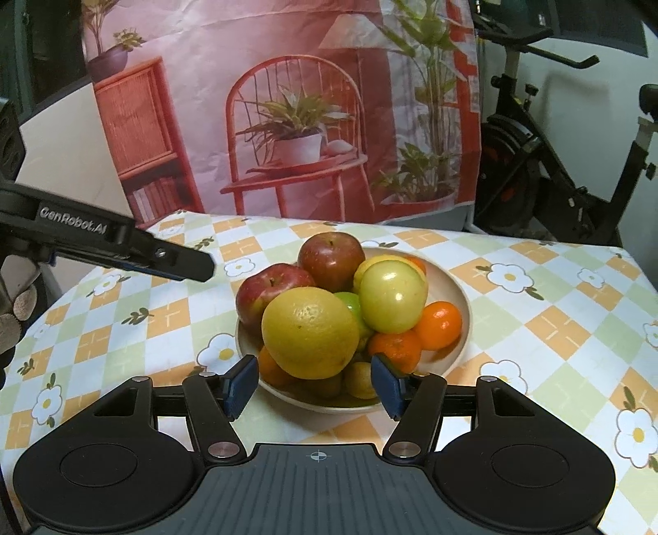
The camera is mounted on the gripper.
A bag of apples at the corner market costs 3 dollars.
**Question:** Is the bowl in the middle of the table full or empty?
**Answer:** Full

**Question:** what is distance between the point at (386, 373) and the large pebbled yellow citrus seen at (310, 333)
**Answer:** Around 0.068 metres.

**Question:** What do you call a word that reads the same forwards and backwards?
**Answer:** A palindrome

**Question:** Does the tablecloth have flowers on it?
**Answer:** Yes, there are white flowers printed among the checks.

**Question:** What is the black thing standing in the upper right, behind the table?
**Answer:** It is an exercise bike.

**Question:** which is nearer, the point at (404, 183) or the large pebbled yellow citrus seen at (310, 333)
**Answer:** Looks like the large pebbled yellow citrus seen at (310, 333).

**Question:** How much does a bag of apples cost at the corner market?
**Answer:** 3 dollars

